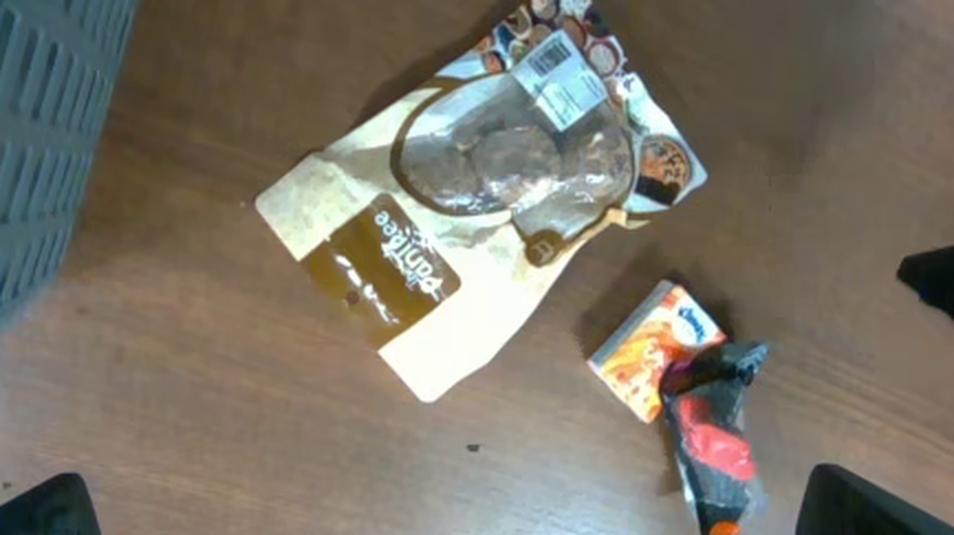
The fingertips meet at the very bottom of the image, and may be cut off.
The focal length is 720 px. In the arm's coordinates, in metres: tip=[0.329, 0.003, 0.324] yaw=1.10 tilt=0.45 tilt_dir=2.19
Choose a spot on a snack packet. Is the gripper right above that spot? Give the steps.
Snack packet: at (435, 219)
Where the gripper would land: (333, 281)
Error right in the image ≈ 0.057 m
Error up in the image ≈ 0.037 m
Image right, in the arm's axes = (cos(yaw), sin(yaw)) = (cos(1.10), sin(1.10)) = (0.454, 0.891)
Image up, in the arm's axes = (-sin(yaw), cos(yaw)) = (-0.891, 0.454)
Move = error right × image right + error up × image up = 0.057 × (0.454, 0.891) + 0.037 × (-0.891, 0.454) = (-0.007, 0.068) m
Target = tip + move = (0.329, 0.003) + (-0.007, 0.068) = (0.322, 0.071) m
Length of the move = √((-0.007)² + 0.068²) = 0.068 m
Lined up (within 0.02 m)? 0.068 ≥ 0.02, so no
